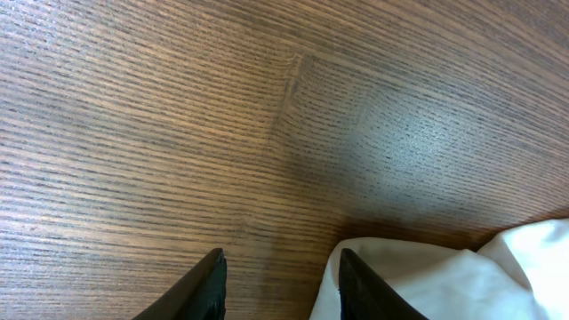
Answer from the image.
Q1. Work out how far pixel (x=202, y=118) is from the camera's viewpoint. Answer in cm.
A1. That's 11.1 cm.

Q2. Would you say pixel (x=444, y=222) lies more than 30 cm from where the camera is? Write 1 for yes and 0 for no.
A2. 0

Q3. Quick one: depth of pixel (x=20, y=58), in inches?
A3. I'd say 3.5 in.

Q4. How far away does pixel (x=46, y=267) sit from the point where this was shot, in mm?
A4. Around 113 mm.

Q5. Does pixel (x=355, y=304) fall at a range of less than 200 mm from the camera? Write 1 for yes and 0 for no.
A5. 1

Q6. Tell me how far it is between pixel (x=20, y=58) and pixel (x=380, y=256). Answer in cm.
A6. Roughly 17.1 cm.

